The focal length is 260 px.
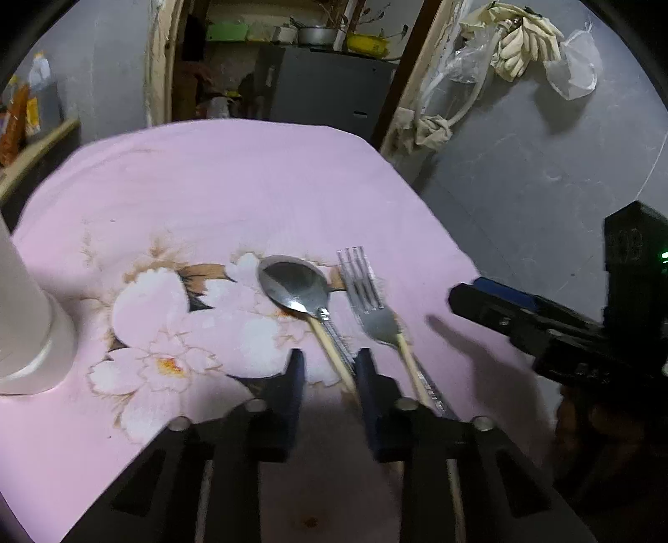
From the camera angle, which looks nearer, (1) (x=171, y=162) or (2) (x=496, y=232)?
(1) (x=171, y=162)

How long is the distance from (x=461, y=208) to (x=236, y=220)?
0.712 metres

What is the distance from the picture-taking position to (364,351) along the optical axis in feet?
0.379

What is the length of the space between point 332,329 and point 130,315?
115mm

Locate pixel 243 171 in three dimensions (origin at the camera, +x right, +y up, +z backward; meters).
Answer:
(-0.080, 0.109, -0.209)

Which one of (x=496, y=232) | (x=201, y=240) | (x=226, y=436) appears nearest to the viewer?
(x=226, y=436)

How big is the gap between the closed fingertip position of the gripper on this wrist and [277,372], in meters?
0.028

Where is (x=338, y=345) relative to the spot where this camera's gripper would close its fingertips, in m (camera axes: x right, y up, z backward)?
(0.005, 0.006, -0.005)

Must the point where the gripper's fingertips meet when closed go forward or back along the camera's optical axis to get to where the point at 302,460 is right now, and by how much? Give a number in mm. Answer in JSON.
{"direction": "back", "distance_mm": 37}

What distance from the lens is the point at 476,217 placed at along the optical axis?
629mm

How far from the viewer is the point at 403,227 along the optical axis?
22.6cm

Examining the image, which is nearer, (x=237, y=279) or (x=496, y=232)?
(x=237, y=279)

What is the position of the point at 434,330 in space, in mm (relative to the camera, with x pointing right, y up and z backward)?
(70, -26, -161)

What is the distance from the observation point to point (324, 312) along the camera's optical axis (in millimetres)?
144

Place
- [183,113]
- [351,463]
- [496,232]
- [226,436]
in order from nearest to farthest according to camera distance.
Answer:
[226,436] < [351,463] < [496,232] < [183,113]

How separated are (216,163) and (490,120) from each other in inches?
27.97

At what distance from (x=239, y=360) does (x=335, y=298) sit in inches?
2.68

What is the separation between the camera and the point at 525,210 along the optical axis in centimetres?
47.8

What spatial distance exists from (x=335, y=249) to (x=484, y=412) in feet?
0.502

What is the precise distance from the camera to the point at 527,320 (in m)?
0.098

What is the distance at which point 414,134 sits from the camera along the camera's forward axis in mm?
586

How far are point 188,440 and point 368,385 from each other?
67 mm

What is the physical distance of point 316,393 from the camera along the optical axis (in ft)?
0.379

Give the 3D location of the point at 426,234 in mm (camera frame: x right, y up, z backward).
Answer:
(92, 55, -232)

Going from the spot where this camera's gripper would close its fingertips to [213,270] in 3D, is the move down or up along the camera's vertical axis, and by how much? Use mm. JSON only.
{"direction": "up", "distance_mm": 47}

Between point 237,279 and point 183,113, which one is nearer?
point 237,279

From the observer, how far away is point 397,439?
0.067 metres
